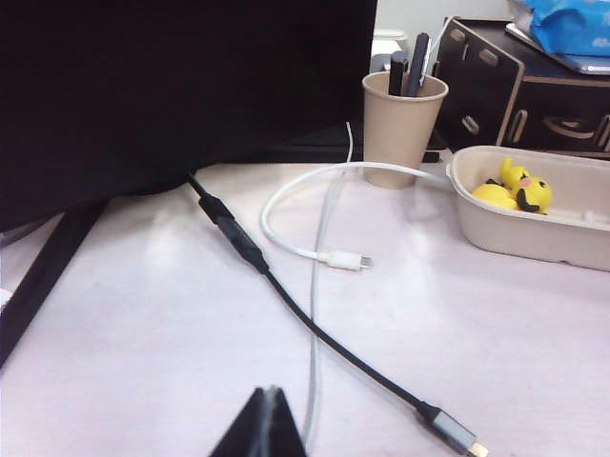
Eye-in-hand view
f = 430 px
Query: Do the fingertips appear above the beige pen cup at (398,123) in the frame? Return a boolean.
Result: False
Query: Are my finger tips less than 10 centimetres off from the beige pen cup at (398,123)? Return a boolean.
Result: False
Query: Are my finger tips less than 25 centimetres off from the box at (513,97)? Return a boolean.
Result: False
